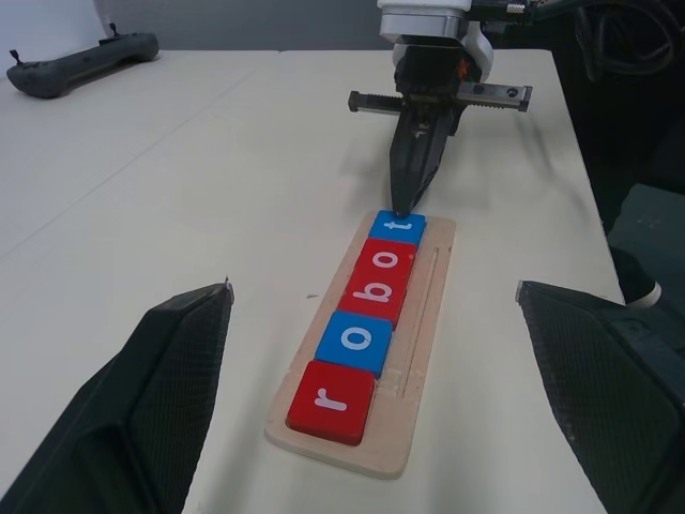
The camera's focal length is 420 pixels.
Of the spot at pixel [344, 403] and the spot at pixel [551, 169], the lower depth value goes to the spot at pixel [344, 403].
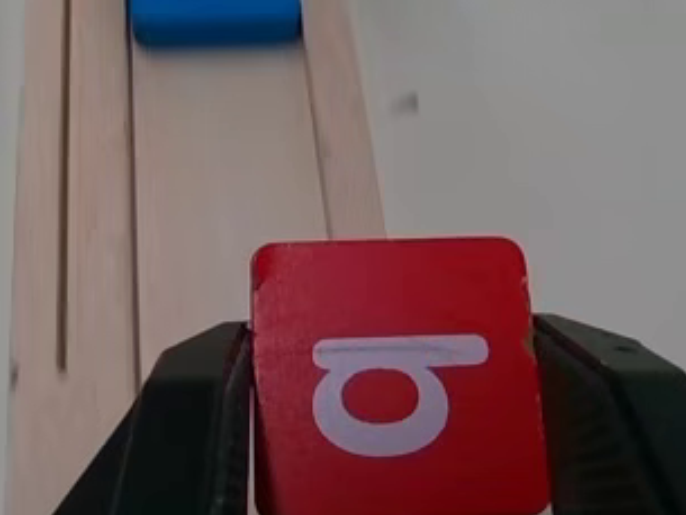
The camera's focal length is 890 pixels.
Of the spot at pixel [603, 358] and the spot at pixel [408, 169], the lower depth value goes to the spot at pixel [603, 358].
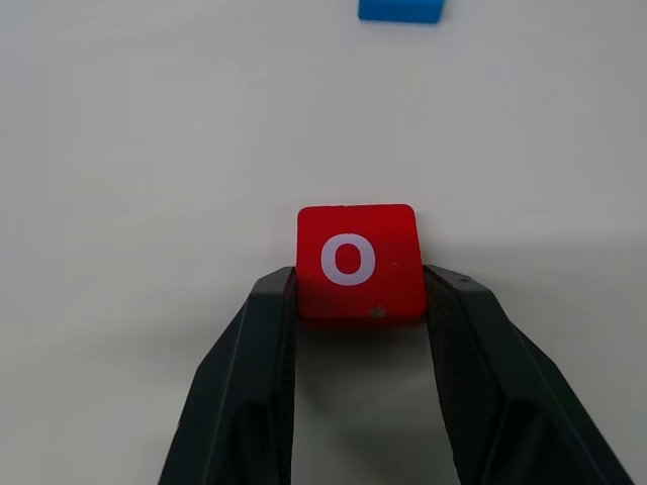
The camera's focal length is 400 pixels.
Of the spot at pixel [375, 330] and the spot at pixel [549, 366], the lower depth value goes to the spot at pixel [549, 366].
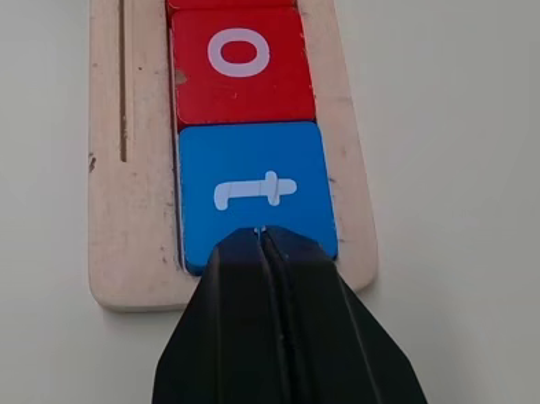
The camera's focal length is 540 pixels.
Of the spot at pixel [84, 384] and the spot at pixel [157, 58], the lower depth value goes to the spot at pixel [84, 384].
